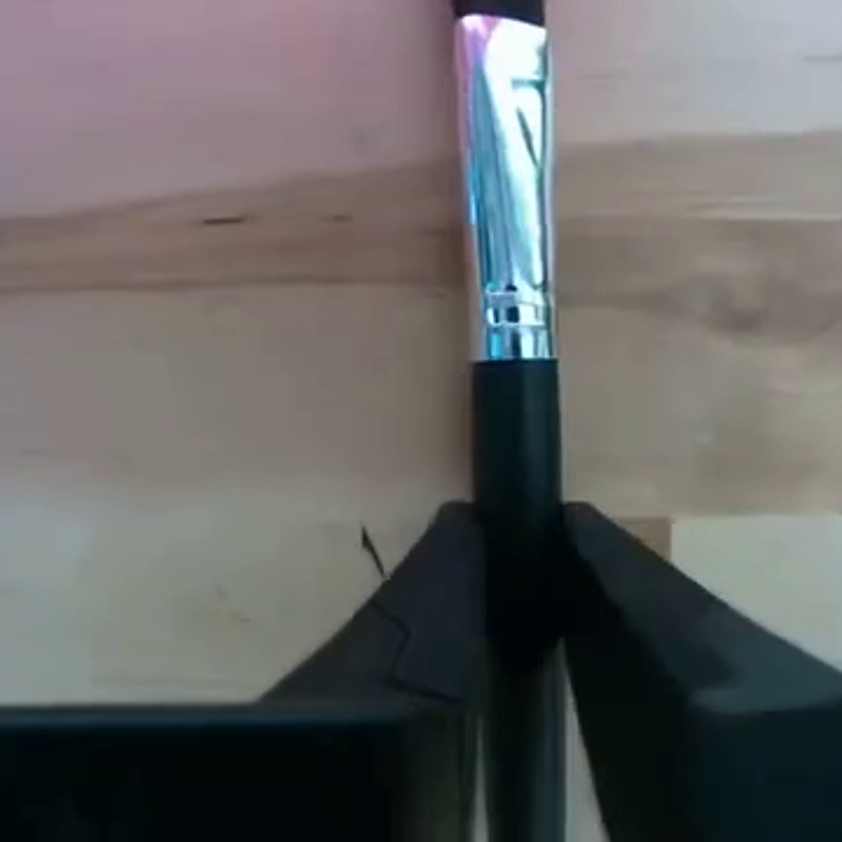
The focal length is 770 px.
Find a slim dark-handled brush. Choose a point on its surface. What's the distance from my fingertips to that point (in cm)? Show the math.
Where the fingertips would meet: at (535, 545), depth: about 10.9 cm
Slim dark-handled brush: at (504, 80), depth: about 10.3 cm
Ahead = object depth - fingertip depth = 10.3 - 10.9 = -0.6 cm
Right of the fingertips: about -0.5 cm
Down from the fingertips: about -6.4 cm
Total distance = sqrt(ahead^2 + right^2 + down^2) = sqrt((-0.6)^2 + (-0.5)^2 + (-6.4)^2) = 6.4 cm
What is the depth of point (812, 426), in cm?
11.4
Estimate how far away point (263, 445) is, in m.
0.11
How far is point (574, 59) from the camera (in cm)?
11.2
